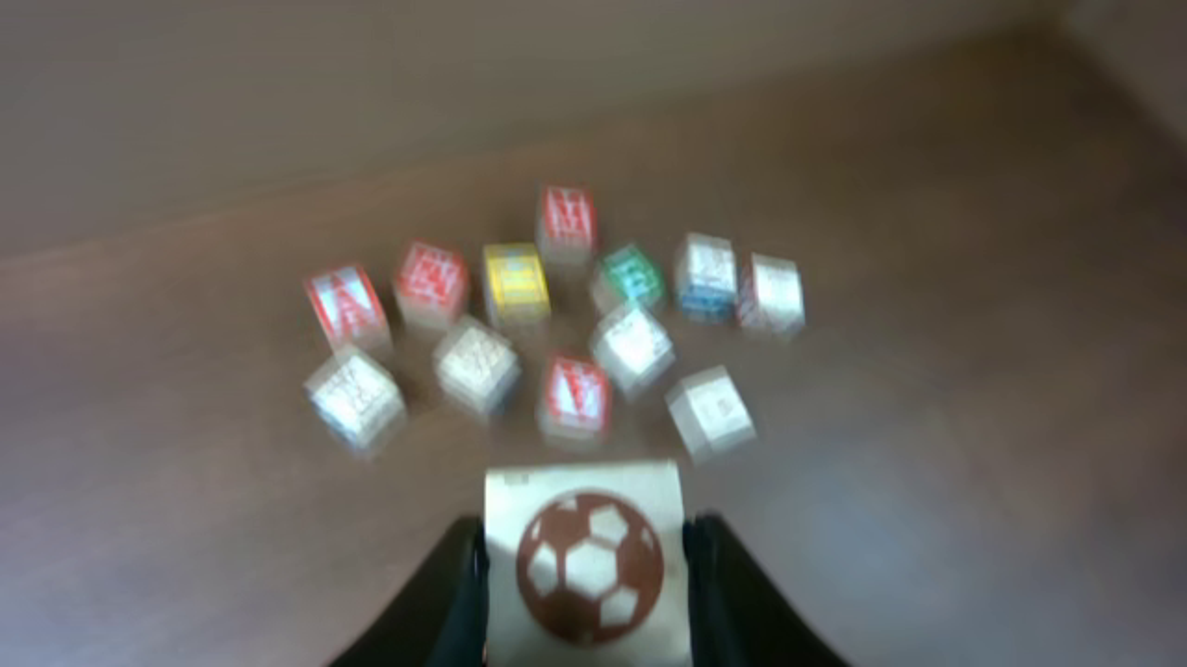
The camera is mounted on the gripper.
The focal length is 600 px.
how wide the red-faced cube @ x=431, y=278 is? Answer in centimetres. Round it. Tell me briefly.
To fit around the red-faced cube @ x=431, y=278, the fingers should spread 4cm.
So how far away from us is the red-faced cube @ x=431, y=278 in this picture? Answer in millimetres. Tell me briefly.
The depth of the red-faced cube @ x=431, y=278 is 328mm.
